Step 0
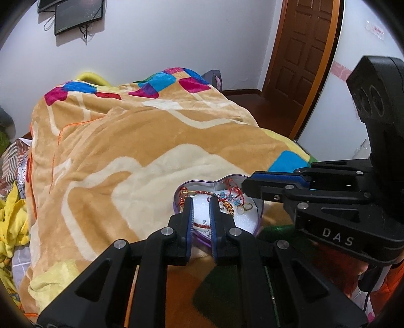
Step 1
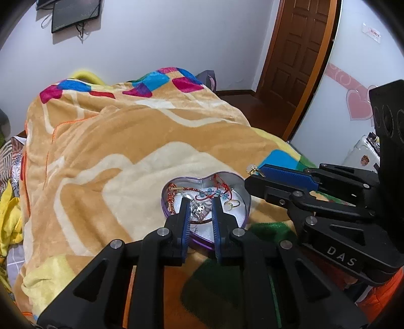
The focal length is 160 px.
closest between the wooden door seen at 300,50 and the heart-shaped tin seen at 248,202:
The heart-shaped tin
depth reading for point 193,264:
5 inches
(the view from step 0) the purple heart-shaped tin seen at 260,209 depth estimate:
6 inches
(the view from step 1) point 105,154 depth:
8 inches
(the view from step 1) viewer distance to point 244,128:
13 inches
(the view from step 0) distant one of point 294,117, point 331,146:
Point 294,117
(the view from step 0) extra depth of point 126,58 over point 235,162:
28 inches
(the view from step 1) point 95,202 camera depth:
6 inches
